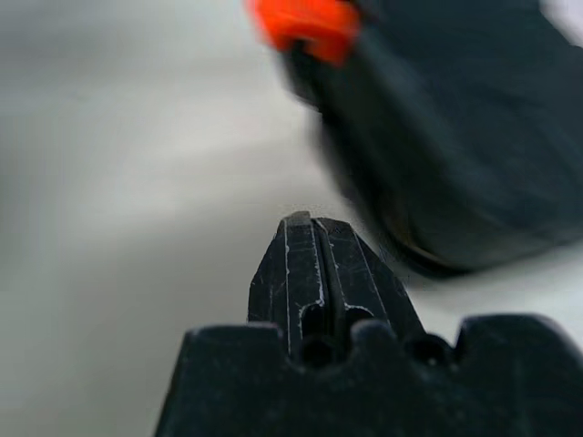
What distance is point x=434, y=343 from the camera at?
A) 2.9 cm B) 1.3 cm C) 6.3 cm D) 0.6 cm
C
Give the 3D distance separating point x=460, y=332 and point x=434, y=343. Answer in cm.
0.5 cm
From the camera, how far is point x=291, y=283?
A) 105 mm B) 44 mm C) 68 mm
C
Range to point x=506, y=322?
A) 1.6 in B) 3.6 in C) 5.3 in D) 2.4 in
D
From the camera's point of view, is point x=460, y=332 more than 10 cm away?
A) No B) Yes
A
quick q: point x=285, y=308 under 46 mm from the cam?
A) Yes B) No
B
